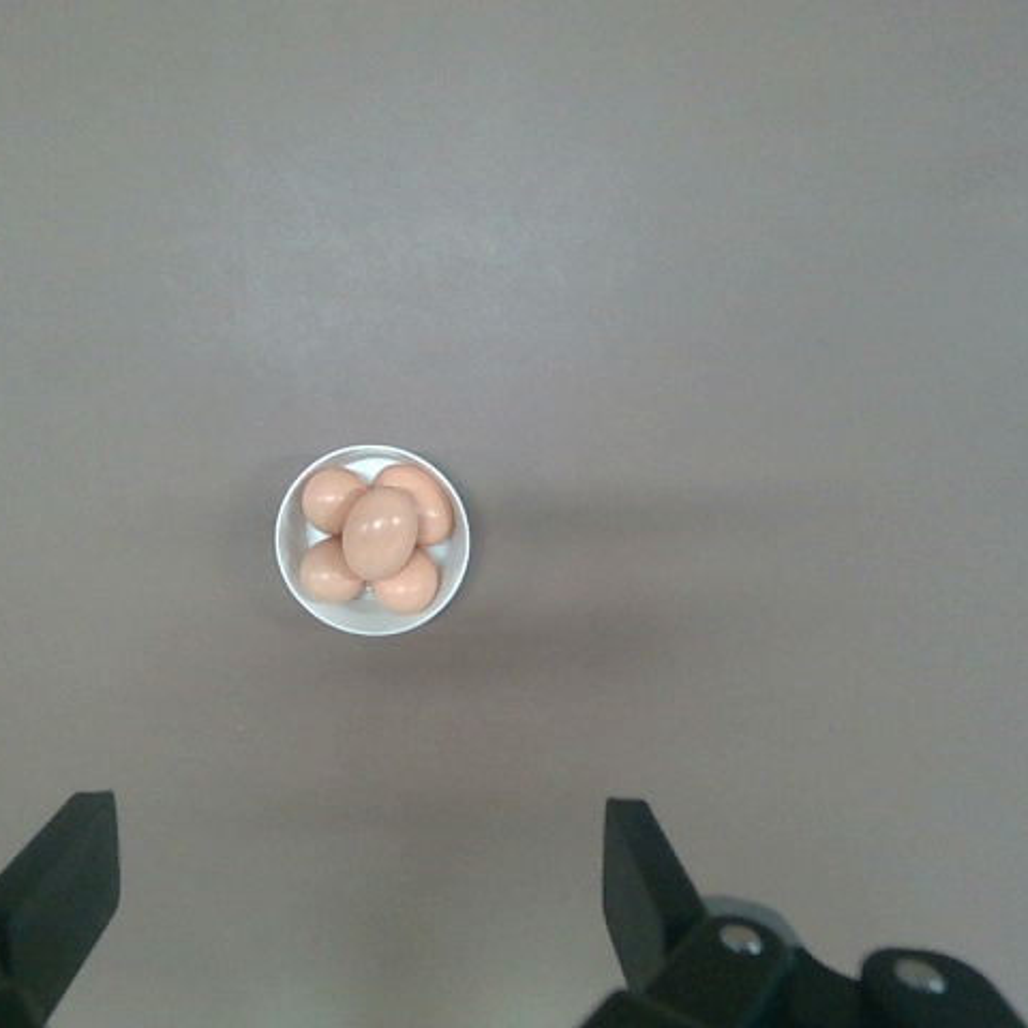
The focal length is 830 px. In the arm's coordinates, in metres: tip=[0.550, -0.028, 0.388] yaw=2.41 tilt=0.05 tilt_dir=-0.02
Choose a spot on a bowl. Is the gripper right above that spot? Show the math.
Bowl: pixel (373, 620)
Where the gripper would land: (422, 529)
Error right in the image ≈ -0.031 m
Error up in the image ≈ -0.056 m
Image right, in the arm's axes = (cos(yaw), sin(yaw)) = (cos(2.41), sin(2.41)) = (-0.744, 0.668)
Image up, in the arm's axes = (-sin(yaw), cos(yaw)) = (-0.668, -0.744)
Move = error right * image right + error up * image up = -0.031 * (-0.744, 0.668) + (-0.056) * (-0.668, -0.744) = (0.060, 0.021) m
Target = tip + move = (0.550, -0.028) + (0.060, 0.021) = (0.610, -0.007) m
Distance to move = sqrt(0.060^2 + 0.021^2) = 0.064 m
Lined up (within 0.02 m)? 0.064 >= 0.02, so no
